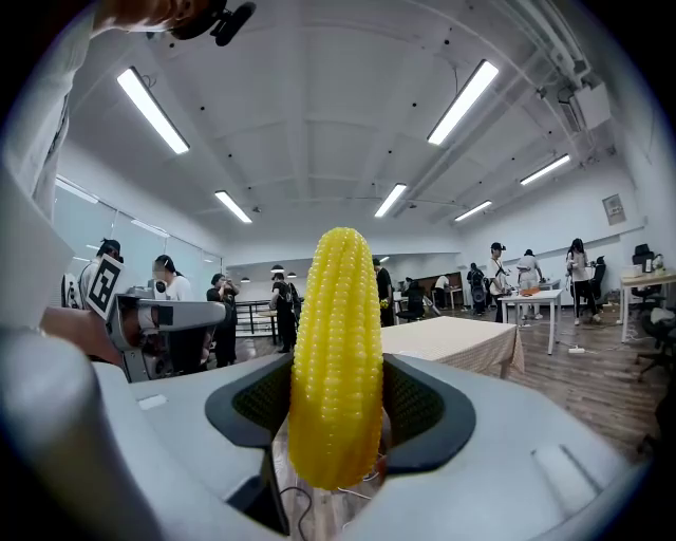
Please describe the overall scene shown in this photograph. The photograph shows a large, bright indoor room with white walls, long ceiling lights and a wooden-looking floor, viewed through a wide-angle lens. A gripper in the foreground holds a yellow ear of corn upright. Several people are standing around the room among tables and chairs.
What depth would a depth sensor at the camera report for point (335, 137)? Reply in plain English. From the lens, point (335, 137) is about 2.29 m away.
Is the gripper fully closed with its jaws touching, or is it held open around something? Held open around an object
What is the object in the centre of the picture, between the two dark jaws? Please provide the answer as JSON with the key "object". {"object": "ear of corn"}
How far from the camera would you say point (456, 296) is? Reply in plain English. From the viewpoint of this photo, point (456, 296) is 5.31 m away.
What distance separates the table @ (454, 340) from the camera? Reply in plain English. The table @ (454, 340) has a depth from the camera of 0.80 m.
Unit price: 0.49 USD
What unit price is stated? 0.49 USD
